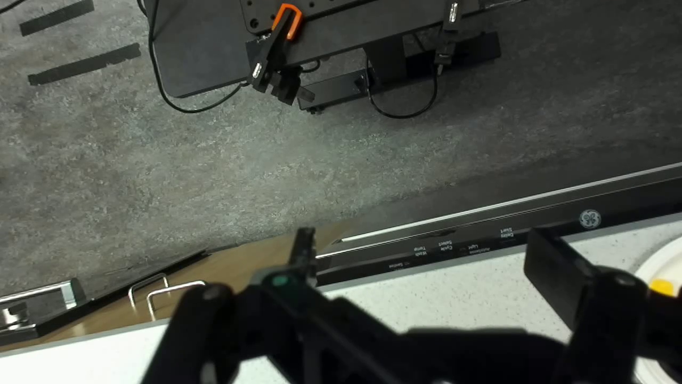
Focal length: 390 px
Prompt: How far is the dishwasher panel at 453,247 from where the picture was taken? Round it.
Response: 47 cm

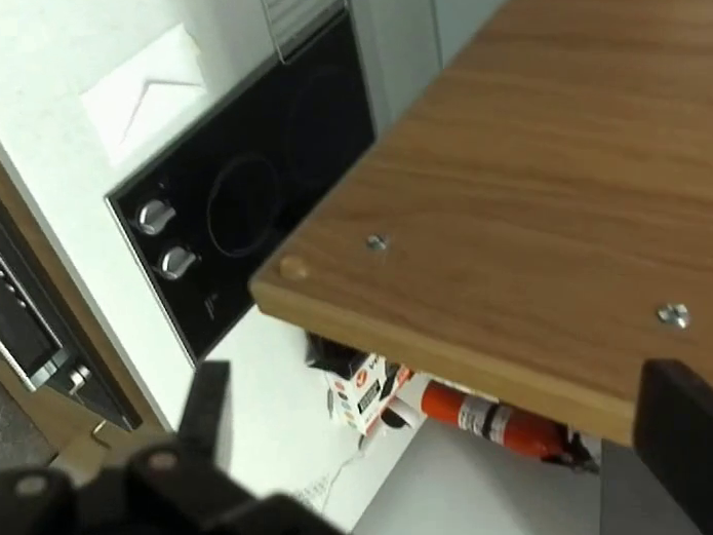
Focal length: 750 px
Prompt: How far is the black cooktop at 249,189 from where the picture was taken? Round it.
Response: 103 cm

